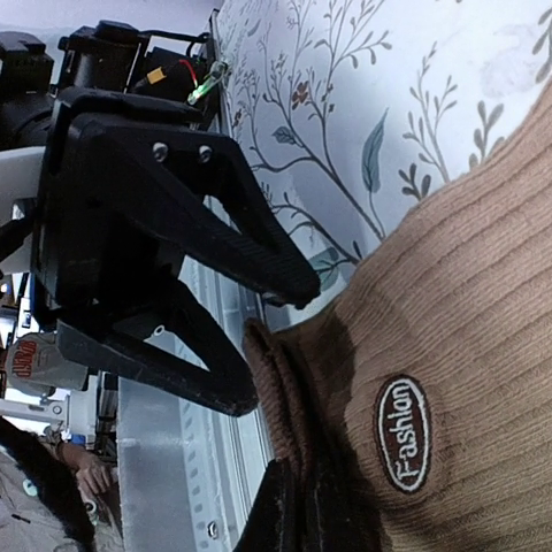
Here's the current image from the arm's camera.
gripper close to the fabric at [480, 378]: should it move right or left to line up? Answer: right
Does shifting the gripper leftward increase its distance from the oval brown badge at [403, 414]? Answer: yes
